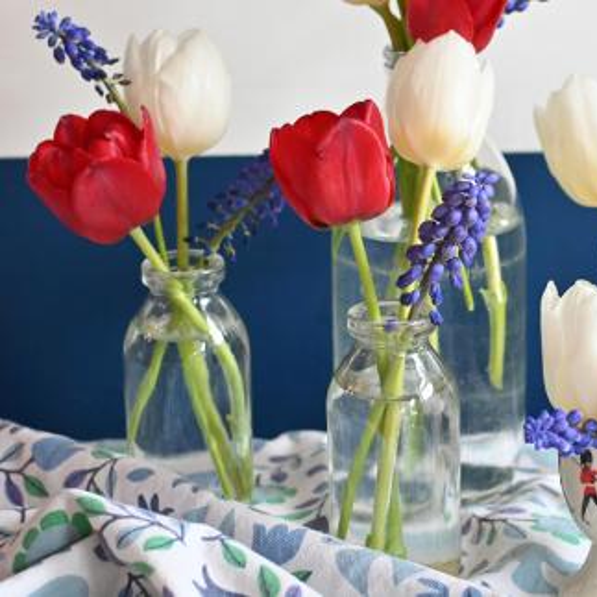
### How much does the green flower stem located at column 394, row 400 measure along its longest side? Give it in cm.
Around 15.0 cm

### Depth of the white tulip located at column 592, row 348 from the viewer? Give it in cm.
Around 94.6 cm

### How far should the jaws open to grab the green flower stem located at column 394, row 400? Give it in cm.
Around 0.6 cm

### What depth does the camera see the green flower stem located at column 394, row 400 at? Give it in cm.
Around 99.2 cm

